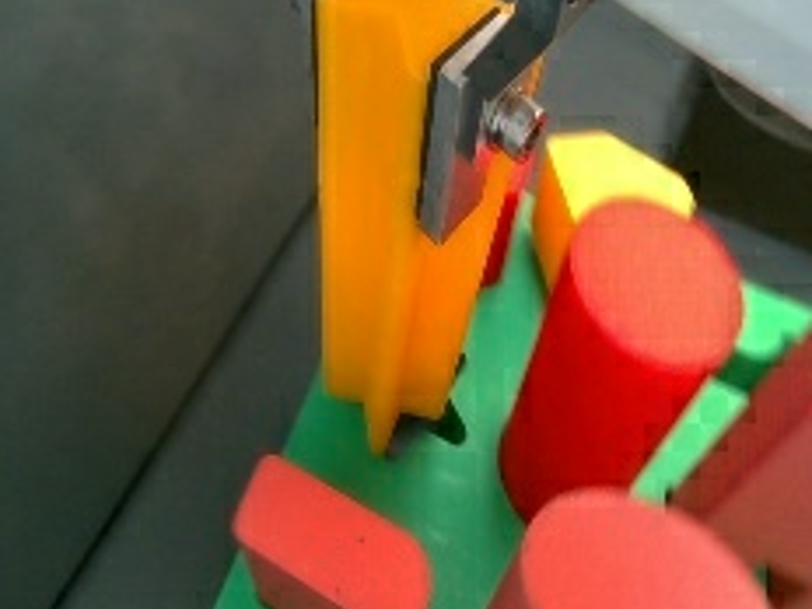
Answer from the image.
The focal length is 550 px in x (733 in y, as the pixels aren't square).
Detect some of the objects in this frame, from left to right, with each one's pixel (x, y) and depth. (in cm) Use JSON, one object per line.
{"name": "red block", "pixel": [495, 264], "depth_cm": 27.3}
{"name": "yellow hexagonal block", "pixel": [582, 173], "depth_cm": 25.4}
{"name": "red block", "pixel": [645, 302], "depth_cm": 15.5}

